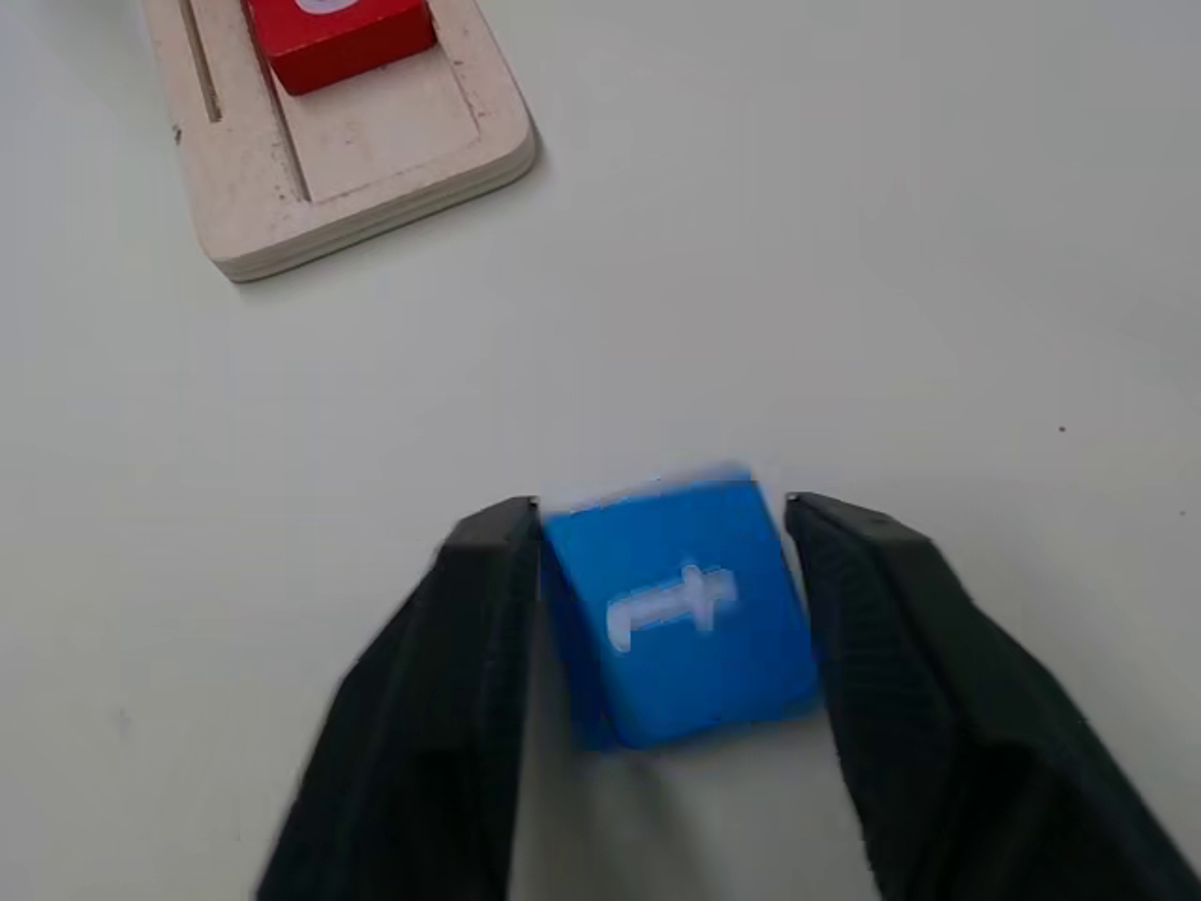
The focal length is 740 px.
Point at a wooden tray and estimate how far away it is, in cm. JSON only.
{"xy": [293, 179], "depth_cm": 13.0}
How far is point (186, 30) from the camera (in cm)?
14.1
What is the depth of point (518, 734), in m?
0.084
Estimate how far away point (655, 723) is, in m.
0.093
